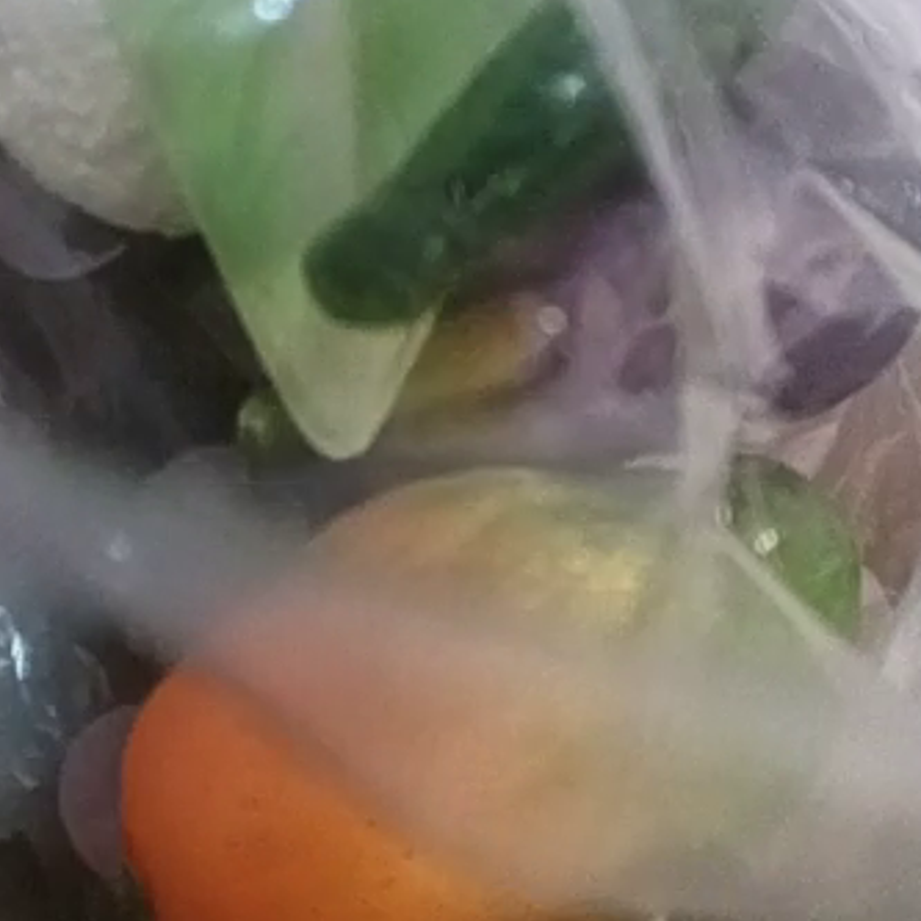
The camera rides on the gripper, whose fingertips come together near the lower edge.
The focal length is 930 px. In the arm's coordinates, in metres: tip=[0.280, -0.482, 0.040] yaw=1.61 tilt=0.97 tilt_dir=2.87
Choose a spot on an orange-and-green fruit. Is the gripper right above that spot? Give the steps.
Orange-and-green fruit: at (300, 908)
Where the gripper would land: (354, 905)
Offset right in the image ≈ -0.007 m
Offset up in the image ≈ 0.000 m
Image right, in the arm's axes = (cos(yaw), sin(yaw)) = (cos(1.61), sin(1.61)) = (-0.039, 0.999)
Image up, in the arm's axes = (-sin(yaw), cos(yaw)) = (-0.999, -0.039)
Move = offset right × image right + offset up × image up = -0.007 × (-0.039, 0.999) + 0.000 × (-0.999, -0.039) = (0.000, -0.007) m
Target = tip + move = (0.280, -0.482) + (0.000, -0.007) = (0.280, -0.489) m
Length of the move = √(0.000² + (-0.007)²) = 0.007 m
Lined up (within 0.02 m)? 0.007 < 0.02, so yes
